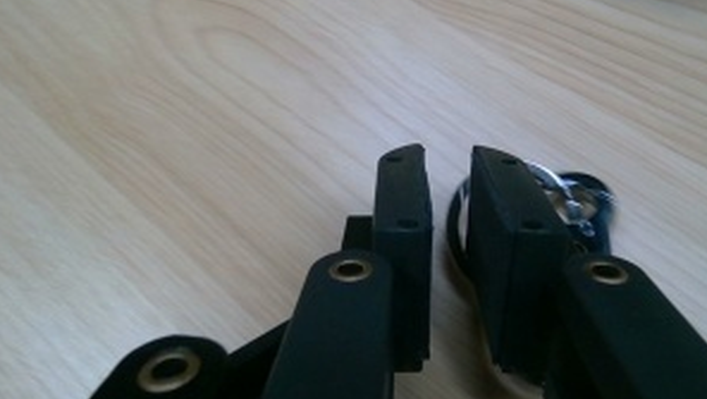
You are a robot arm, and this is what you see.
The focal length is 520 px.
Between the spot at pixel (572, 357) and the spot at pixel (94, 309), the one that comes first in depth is the spot at pixel (572, 357).
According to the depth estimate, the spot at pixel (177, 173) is 129 millimeters from the camera.
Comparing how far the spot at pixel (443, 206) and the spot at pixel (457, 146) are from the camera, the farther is the spot at pixel (457, 146).
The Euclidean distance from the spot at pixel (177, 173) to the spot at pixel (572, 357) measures 98 millimeters.
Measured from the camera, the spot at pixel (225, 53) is 143 millimeters away.
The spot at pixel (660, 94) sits 124 millimeters from the camera.
